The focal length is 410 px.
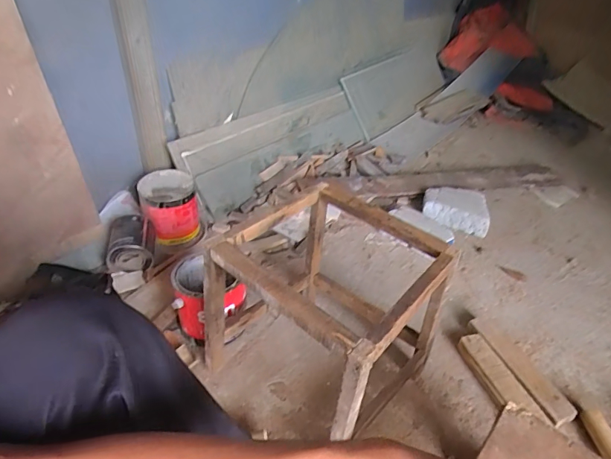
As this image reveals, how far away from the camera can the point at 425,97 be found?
220.3cm

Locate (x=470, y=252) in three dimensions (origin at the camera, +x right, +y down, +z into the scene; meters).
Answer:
(0.503, 0.071, 1.239)

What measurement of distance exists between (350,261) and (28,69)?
87.2cm

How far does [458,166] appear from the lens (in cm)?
173.3

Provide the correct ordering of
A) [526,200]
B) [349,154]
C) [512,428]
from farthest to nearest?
[349,154], [526,200], [512,428]

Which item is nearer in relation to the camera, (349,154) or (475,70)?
(349,154)

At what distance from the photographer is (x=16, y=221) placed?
95.6 centimetres

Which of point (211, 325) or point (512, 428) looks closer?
point (512, 428)

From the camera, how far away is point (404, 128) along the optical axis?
6.520ft

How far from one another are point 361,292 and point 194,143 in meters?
0.669

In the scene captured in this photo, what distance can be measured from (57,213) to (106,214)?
0.861 feet

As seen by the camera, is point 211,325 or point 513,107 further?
point 513,107

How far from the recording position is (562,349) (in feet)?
3.110

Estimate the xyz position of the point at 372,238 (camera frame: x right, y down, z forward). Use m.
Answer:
(0.205, 0.028, 1.256)

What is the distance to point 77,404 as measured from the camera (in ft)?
1.077

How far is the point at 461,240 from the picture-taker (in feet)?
4.255

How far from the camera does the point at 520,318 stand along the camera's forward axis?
3.358ft

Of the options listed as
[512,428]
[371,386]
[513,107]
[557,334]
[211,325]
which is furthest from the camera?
[513,107]

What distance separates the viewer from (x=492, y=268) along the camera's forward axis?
1.178m

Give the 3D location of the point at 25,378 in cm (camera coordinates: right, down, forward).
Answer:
(-20.3, 10.8, 30.9)

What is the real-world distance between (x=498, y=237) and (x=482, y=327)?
1.469 ft

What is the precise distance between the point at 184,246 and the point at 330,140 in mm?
769

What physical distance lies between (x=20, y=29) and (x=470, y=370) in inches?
44.83
